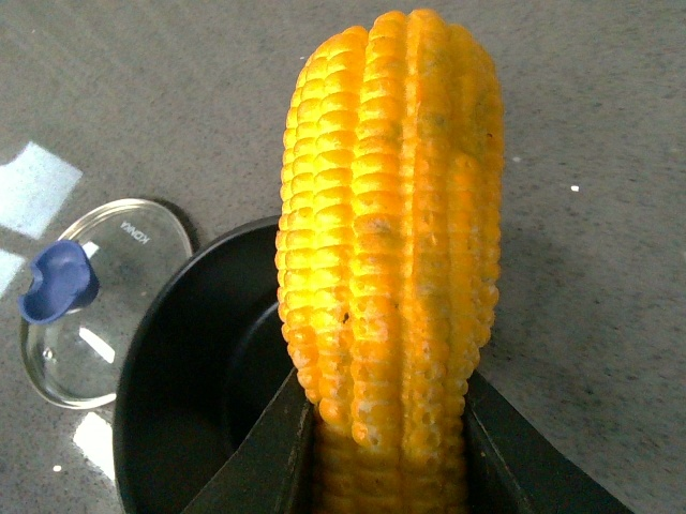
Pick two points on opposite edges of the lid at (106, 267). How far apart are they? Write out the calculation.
True span ≈ 17.0 cm
Edges: (40, 392), (143, 199)
Span in the image = √((143 − 40)² + (392 − 199)²) = 219 px
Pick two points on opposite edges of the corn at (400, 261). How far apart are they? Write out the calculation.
True span ≈ 4.4 cm
Edges: (277, 257), (498, 265)
Span in the image = √((498 − 277)² + (265 − 257)²) = 221 px
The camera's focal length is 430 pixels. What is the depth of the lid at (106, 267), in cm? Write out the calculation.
Depth = focal length × true span ÷ span in the image = 430 × 17.0 ÷ 219 = 33.4 cm
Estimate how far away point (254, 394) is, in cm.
26.9
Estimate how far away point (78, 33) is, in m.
0.51
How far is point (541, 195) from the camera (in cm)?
26.1
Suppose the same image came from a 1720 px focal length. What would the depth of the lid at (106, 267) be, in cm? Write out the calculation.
Depth = focal length × true span ÷ span in the image = 1720 × 17.0 ÷ 219 = 133.5 cm
